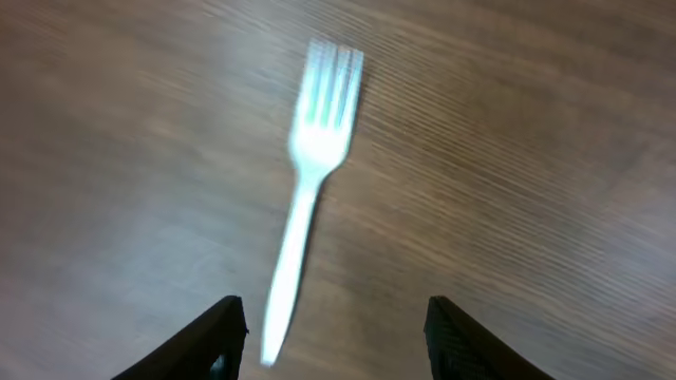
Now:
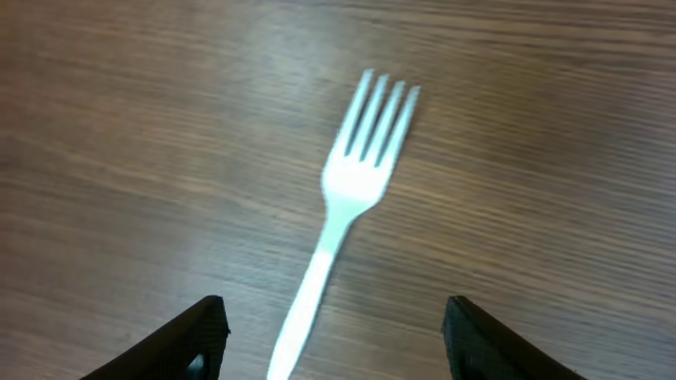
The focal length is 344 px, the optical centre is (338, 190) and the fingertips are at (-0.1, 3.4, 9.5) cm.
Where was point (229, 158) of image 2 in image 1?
[201, 110]
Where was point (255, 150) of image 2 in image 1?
[226, 106]
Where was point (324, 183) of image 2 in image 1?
[290, 148]
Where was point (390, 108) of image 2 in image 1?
[340, 79]
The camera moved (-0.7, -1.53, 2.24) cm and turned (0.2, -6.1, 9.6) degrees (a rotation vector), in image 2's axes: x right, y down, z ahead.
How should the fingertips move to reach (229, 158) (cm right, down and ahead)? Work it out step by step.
Match in image 1: (201, 110)
Lens distortion: small
Corrected for the turn = (201, 110) rotated by (-0.2, 6.1, -9.6) degrees = (231, 134)
Shift in y = 134 - 158 = -24 px
Pixels from centre = 134 - 190 = -56 px
Depth = (focal length * move down - pixels from centre * move ahead) / shift = (344 * (-1.53) - (-56) * 2.24) / (-24) = (-526.32 - (-125.44)) / (-24) = -400.88 / (-24) = 16.7 cm
Right of the camera = (x - centre x) * depth / focal length = (229 - 338) * 16.7 / 344 = -5.3 cm
Down from the camera = (y - centre y) * depth / focal length = (158 - 190) * 16.7 / 344 = -1.6 cm
From the fingertips = (right, down, depth) - fingertips = (-5.3, -1.6, 16.7) - (-0.1, 3.4, 9.5) = (-5.2, -5.0, 7.2) cm
Between the fingers? no
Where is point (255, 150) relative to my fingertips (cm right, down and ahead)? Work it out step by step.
Match in image 1: (226, 106)
Lens distortion: small
Corrected for the turn = (226, 106) rotated by (-0.2, 6.1, -9.6) degrees = (253, 126)
Shift in y = 126 - 150 = -24 px
Pixels from centre = 126 - 190 = -64 px
Depth = (focal length * move down - pixels from centre * move ahead) / shift = (344 * (-1.53) - (-64) * 2.24) / (-24) = (-526.32 - (-143.36)) / (-24) = -382.96 / (-24) = 16.0 cm
Right of the camera = (x - centre x) * depth / focal length = (255 - 338) * 16.0 / 344 = -3.9 cm
Down from the camera = (y - centre y) * depth / focal length = (150 - 190) * 16.0 / 344 = -1.9 cm
From the fingertips = (right, down, depth) - fingertips = (-3.9, -1.9, 16.0) - (-0.1, 3.4, 9.5) = (-3.8, -5.3, 6.5) cm
Between the fingers? no
